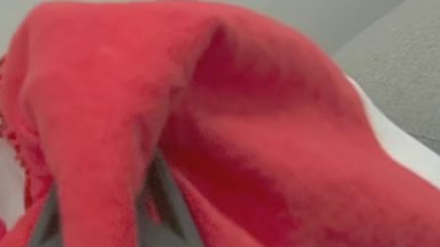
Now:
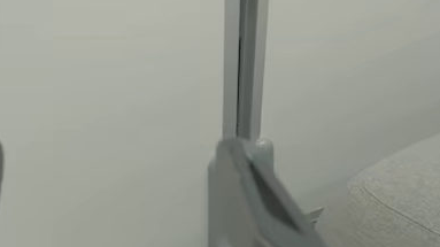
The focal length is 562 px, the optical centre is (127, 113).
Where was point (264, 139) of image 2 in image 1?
hidden
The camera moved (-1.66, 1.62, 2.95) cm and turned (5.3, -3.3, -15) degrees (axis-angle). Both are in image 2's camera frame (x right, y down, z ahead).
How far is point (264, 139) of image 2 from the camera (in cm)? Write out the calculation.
Match in image 1: hidden, so can't triangulate
Depth ~ 85.1 cm
